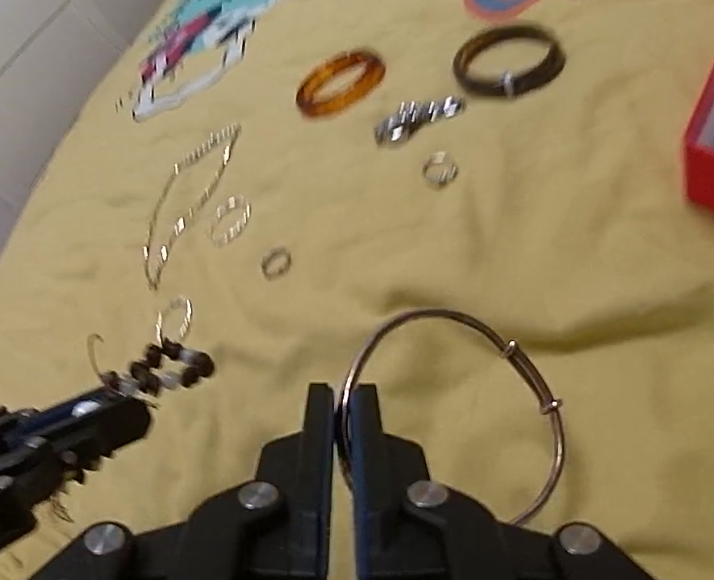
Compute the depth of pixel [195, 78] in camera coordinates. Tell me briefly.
22.5 inches.
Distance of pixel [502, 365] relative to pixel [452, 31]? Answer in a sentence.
It comes to 10.2 inches.
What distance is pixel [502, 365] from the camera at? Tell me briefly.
Close to 8.0 inches.
